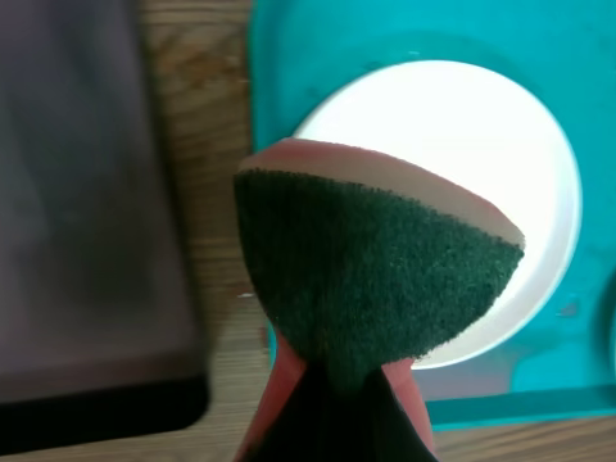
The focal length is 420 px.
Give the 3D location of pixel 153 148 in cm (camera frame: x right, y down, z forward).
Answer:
(-8.7, -4.7, 24.3)

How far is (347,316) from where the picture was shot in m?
0.078

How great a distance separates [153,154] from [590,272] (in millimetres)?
293

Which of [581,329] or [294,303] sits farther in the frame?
[581,329]

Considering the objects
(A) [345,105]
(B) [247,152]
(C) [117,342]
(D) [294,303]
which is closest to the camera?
(D) [294,303]

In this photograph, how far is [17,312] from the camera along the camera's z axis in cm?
27.1

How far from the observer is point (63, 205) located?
252 millimetres

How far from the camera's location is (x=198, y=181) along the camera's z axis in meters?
0.251

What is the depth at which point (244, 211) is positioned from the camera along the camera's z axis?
8.2cm

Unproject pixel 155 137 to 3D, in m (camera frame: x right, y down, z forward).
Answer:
(-0.085, -0.052, 0.241)

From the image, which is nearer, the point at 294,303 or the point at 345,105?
the point at 294,303

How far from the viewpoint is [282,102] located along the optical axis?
0.776 feet

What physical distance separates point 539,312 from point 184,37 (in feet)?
0.932

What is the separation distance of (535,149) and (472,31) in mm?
76

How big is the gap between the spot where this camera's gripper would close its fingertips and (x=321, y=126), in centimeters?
15.7

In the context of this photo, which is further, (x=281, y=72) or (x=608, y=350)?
(x=608, y=350)

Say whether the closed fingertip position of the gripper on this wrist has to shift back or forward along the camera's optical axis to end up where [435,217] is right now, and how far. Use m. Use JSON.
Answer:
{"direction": "back", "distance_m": 0.021}

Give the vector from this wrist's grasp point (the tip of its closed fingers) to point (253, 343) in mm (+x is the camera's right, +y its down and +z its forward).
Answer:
(-43, 41, 188)

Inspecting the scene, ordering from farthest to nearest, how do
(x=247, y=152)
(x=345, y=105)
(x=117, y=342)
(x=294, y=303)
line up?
(x=117, y=342) → (x=247, y=152) → (x=345, y=105) → (x=294, y=303)

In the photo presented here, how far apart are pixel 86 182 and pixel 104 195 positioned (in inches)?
0.46

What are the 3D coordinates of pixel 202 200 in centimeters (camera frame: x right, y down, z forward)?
(-6.3, -1.8, 25.4)

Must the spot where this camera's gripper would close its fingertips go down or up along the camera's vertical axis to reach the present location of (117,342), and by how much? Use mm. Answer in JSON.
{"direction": "down", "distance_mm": 38}

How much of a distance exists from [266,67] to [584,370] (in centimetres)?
30.7

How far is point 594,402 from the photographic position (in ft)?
0.976

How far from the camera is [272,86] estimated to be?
23.1 centimetres

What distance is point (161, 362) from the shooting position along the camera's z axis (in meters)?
0.284

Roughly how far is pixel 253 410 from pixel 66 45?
0.251 metres
